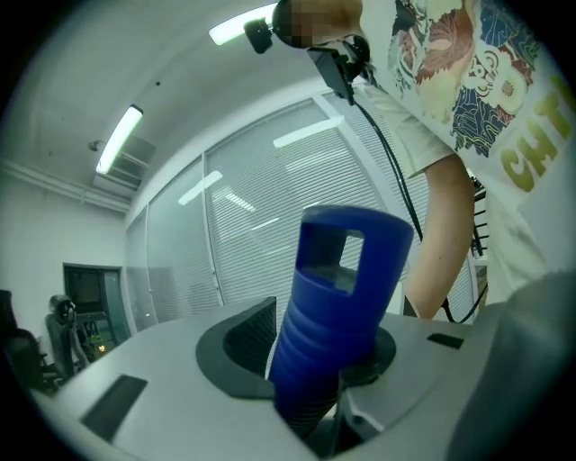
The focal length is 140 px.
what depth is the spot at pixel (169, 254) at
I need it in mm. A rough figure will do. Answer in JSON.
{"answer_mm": 1205}
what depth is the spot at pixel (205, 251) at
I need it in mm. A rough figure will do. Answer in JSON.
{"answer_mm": 1055}
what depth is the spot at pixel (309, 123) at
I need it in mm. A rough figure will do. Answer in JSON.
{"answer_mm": 1011}
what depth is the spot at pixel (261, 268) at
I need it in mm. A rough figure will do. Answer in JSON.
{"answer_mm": 913}
